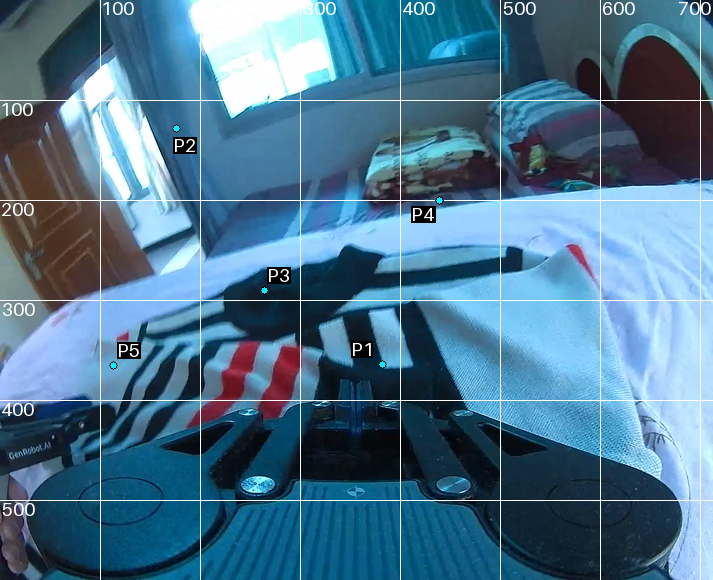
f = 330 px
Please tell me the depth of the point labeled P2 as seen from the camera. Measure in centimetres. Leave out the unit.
140.6
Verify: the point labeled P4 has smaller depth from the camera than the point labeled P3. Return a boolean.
False
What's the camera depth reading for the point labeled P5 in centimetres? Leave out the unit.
27.5
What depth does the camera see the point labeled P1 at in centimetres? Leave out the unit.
20.8
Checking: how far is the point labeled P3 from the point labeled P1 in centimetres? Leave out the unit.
15.9
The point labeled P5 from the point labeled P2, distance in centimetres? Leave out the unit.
169.3
